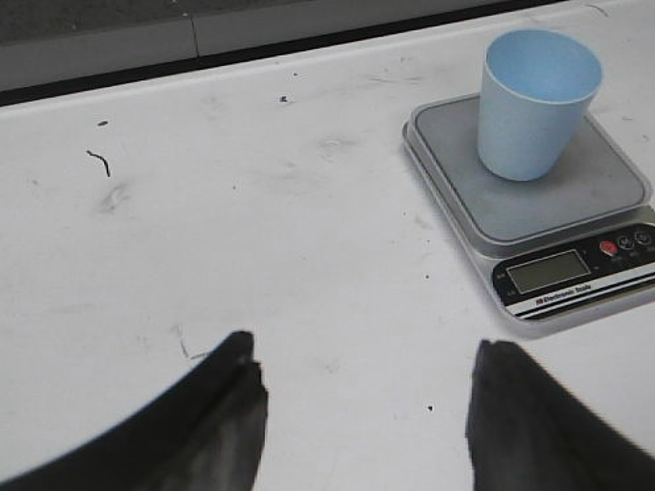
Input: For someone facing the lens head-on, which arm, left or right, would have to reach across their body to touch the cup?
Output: right
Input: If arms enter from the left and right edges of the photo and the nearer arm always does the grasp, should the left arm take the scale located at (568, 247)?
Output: no
